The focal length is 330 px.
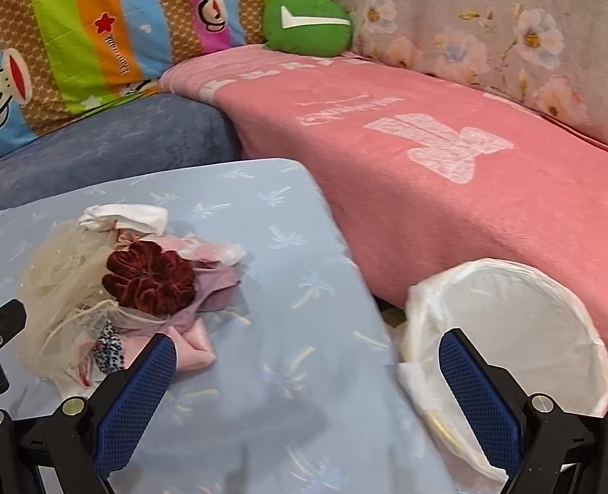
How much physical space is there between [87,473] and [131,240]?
0.943 feet

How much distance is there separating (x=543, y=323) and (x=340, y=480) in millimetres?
311

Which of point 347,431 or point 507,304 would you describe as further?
point 507,304

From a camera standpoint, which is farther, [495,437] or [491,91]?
[491,91]

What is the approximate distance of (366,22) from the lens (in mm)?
981

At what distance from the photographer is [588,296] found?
274 mm

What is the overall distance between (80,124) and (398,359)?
103.2cm

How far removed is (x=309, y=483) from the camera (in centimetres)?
18.9

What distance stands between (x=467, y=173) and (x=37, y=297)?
555mm

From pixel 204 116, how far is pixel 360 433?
770 millimetres

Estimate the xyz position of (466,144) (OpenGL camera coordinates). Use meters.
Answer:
(0.290, 0.184, -0.514)

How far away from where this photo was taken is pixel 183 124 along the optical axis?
2.397ft

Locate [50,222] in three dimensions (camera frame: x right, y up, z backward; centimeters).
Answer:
(-40.9, 3.9, -41.0)

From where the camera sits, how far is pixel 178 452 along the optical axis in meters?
0.200

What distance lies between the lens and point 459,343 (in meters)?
0.095

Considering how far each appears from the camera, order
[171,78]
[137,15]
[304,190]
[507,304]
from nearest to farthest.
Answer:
1. [507,304]
2. [304,190]
3. [137,15]
4. [171,78]

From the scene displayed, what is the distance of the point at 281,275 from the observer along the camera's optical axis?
342mm

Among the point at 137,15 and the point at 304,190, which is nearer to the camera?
the point at 304,190

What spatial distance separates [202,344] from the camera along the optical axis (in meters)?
0.262

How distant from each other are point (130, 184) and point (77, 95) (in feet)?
1.958

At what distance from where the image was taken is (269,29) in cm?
106.2

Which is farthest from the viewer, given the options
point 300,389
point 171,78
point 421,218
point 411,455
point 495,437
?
point 171,78

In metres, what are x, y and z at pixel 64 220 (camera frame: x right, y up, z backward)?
(-0.376, 0.041, -0.411)
